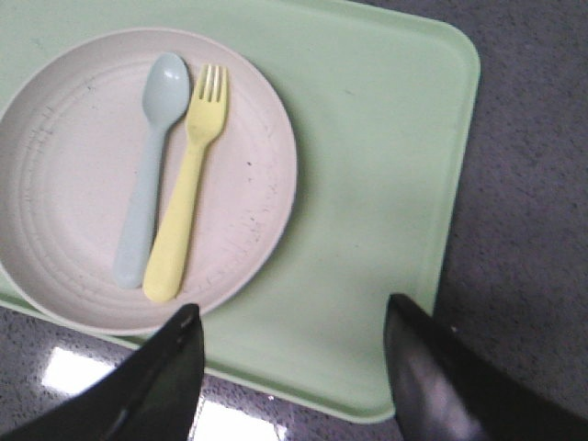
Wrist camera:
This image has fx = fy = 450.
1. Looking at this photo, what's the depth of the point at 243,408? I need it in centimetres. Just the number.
27.1
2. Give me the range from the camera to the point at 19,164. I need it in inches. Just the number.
11.8
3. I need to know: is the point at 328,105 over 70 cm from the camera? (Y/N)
N
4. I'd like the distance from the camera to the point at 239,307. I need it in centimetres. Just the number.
28.4
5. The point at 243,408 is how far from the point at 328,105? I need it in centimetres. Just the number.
20.5
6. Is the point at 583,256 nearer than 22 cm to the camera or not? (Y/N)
N
